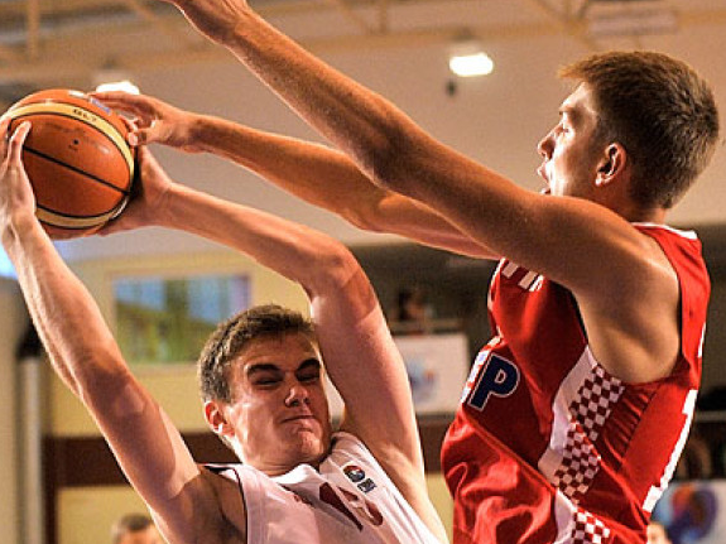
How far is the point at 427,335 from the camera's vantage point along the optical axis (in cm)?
1395

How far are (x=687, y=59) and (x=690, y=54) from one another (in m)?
0.08

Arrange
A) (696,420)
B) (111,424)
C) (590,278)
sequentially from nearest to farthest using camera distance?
(590,278) < (111,424) < (696,420)

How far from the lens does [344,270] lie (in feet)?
11.2

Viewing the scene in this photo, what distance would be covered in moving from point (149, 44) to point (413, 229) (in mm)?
12196

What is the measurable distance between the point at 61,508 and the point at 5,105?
4.52 m

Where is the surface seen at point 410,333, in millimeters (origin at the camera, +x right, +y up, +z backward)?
(491, -632, -14387)

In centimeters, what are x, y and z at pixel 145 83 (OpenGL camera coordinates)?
(-234, 203, -1524)

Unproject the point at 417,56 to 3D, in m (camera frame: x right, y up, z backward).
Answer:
(0.56, 2.23, -14.52)

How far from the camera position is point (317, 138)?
14.0m

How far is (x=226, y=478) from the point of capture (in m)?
3.11

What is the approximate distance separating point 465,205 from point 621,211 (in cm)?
39

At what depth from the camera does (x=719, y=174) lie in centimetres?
1396

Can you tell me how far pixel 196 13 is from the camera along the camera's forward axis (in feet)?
8.11

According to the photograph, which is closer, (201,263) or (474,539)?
(474,539)

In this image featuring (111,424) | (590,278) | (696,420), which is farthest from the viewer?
(696,420)

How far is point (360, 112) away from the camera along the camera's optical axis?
2361mm

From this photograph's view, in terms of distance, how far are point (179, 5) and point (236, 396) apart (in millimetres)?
1160

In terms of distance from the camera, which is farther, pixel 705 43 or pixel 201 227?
pixel 705 43

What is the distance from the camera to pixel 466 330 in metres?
21.6

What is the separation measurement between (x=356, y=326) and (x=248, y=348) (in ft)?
0.90

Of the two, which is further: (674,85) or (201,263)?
(201,263)

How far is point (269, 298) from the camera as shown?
48.8ft
